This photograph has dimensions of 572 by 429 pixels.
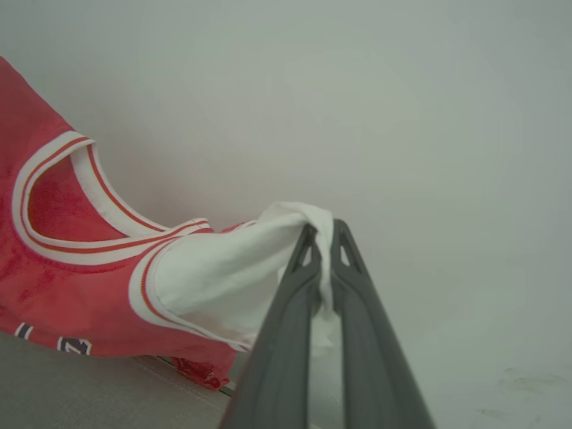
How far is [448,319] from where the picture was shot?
33.2 centimetres

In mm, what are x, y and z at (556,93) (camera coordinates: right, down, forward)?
(205, -93, 190)

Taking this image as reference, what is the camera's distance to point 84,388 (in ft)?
0.959

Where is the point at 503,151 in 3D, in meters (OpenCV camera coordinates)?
(0.185, -0.054, 0.223)

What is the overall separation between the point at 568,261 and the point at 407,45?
264 millimetres

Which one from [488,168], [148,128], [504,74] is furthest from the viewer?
[148,128]

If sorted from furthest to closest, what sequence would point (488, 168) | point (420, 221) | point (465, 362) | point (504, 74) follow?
point (465, 362)
point (420, 221)
point (488, 168)
point (504, 74)

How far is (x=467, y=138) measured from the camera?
228 millimetres

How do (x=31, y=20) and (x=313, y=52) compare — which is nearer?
(x=313, y=52)

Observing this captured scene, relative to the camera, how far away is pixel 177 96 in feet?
0.945

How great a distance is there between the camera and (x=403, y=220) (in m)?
0.284

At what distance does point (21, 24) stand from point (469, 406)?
28.22 inches

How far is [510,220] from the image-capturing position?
25.1 centimetres

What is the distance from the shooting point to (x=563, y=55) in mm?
178

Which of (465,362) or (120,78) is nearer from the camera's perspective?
(120,78)

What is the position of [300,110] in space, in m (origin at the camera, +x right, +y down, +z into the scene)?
(0.014, -0.093, 0.259)

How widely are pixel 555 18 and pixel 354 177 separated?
188 millimetres

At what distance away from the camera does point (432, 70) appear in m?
0.211

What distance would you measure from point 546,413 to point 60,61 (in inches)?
29.95

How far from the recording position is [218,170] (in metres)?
0.317

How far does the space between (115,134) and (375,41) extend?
0.920 ft

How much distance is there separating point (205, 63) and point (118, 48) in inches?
3.45

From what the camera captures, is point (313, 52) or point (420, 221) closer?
point (313, 52)
